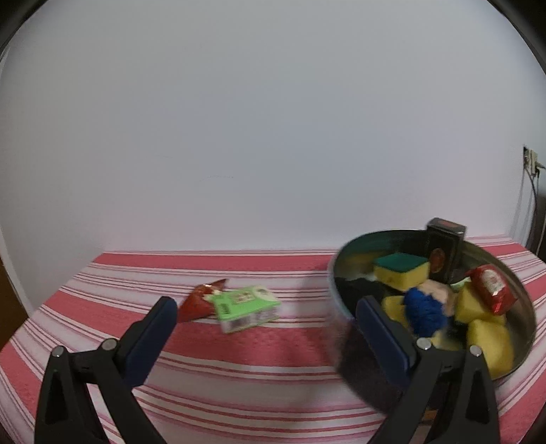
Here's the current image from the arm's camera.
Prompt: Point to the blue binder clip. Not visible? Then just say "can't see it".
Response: can't see it

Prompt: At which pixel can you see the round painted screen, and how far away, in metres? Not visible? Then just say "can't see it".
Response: can't see it

